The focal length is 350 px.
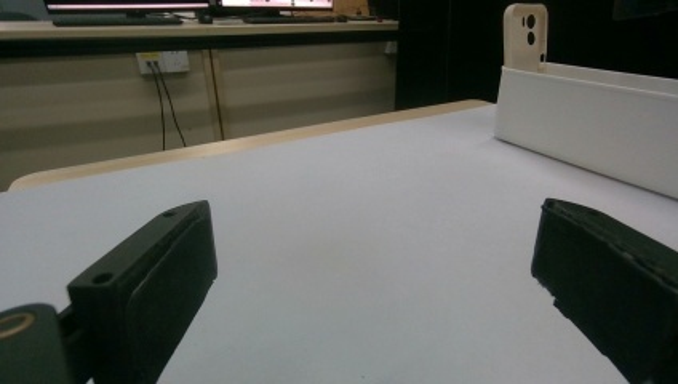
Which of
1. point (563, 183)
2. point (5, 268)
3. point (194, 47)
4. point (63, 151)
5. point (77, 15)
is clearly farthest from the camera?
point (77, 15)

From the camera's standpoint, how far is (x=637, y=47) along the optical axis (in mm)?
921

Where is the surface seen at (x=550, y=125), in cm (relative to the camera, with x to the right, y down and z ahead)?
(24.8, -7.9, 40.6)

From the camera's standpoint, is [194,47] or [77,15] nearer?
[194,47]

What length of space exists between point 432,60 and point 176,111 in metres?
1.06

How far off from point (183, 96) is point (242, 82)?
0.823 ft

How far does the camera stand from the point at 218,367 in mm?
180

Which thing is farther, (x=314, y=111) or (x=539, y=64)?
(x=314, y=111)

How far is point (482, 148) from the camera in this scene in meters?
0.45

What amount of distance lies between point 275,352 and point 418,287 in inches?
3.97

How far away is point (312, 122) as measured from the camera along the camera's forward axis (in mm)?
1756

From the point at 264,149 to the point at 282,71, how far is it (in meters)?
1.24

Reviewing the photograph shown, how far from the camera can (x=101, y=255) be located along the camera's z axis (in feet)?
0.83

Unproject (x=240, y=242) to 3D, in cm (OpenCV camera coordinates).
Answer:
(-7.7, 3.9, 27.1)

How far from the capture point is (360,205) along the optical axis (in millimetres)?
321

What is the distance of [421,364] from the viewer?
0.605ft

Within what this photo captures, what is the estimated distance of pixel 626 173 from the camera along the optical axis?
358mm

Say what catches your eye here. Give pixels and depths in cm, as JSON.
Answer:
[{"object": "bin wall", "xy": [584, 120], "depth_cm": 37.5}, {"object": "case", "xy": [526, 32], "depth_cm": 44.8}]
